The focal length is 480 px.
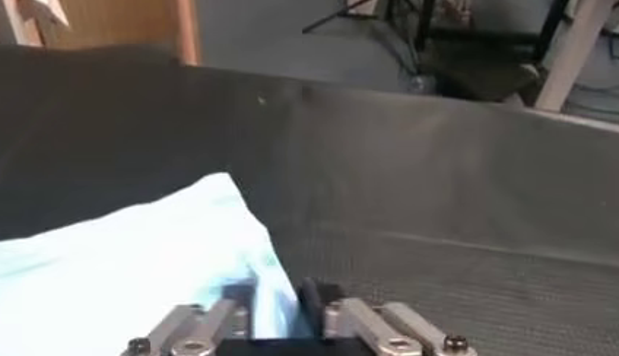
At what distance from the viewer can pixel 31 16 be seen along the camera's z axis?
3.296ft

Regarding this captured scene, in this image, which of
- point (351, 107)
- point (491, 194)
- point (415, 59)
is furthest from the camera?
point (415, 59)

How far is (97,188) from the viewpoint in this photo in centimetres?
26.7

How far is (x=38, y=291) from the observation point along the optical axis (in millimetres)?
235

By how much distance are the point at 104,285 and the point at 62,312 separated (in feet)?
0.079

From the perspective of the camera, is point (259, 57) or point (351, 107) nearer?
point (351, 107)

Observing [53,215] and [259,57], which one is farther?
[259,57]

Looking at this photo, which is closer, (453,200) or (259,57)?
(453,200)

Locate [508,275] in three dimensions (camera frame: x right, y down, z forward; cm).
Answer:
(9.7, 4.8, 24.6)

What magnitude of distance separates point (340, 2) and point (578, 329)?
245.2 cm

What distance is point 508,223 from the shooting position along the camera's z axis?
27.1cm

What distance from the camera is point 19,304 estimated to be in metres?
0.231

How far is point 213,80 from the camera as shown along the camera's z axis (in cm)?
35.7

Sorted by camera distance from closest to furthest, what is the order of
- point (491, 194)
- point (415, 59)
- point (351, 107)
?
1. point (491, 194)
2. point (351, 107)
3. point (415, 59)

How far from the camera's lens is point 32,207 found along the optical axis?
253 millimetres

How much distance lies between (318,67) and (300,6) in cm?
60.1

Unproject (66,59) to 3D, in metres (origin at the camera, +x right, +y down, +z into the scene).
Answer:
(-0.197, -0.096, 0.369)

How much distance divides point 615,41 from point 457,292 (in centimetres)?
254.0

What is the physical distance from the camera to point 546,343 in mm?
221

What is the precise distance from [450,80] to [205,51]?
1.012 metres

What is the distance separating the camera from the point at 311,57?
6.723ft

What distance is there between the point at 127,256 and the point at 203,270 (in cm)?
4.2

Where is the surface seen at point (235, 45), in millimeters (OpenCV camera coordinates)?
(-330, -584, 2104)
